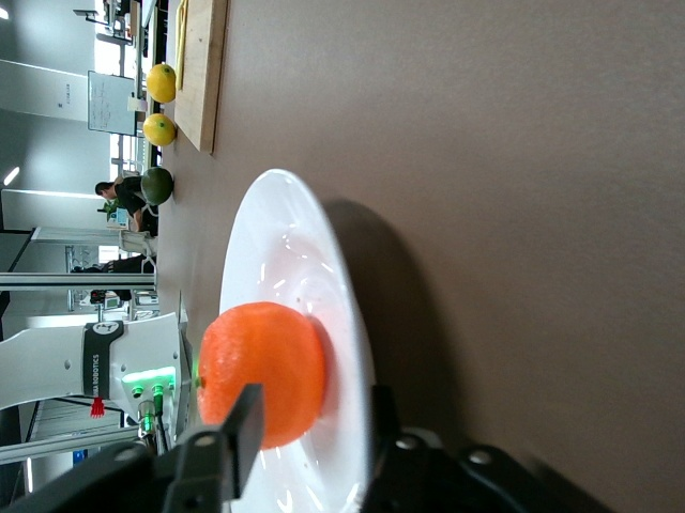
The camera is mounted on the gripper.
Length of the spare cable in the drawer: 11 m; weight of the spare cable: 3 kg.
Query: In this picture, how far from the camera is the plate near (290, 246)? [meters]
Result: 0.239 m
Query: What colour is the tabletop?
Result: Brown.
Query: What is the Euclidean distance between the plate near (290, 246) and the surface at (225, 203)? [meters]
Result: 0.249 m
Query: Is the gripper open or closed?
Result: It is open.
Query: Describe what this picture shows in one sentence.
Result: A sideways view from a robot's gripper shows a round orange fruit in a white dish on a brown table, with other fruit, a wooden board, a white robot arm and a seated person beyond.
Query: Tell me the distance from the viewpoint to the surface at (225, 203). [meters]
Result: 0.460 m
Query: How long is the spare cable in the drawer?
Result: The spare cable in the drawer is 11 m long.
